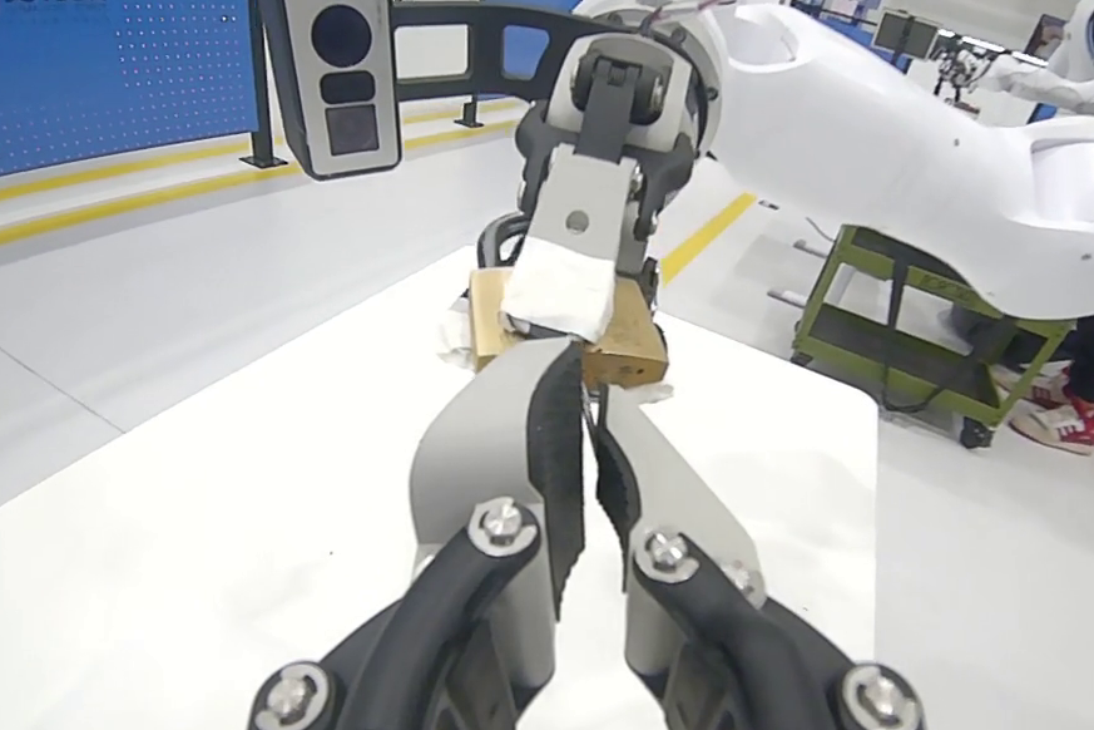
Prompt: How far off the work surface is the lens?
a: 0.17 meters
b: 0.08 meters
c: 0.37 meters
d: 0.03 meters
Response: c

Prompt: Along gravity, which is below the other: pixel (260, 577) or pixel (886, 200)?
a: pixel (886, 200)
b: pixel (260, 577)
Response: b

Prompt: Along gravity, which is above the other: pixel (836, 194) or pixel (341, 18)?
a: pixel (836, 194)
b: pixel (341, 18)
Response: b

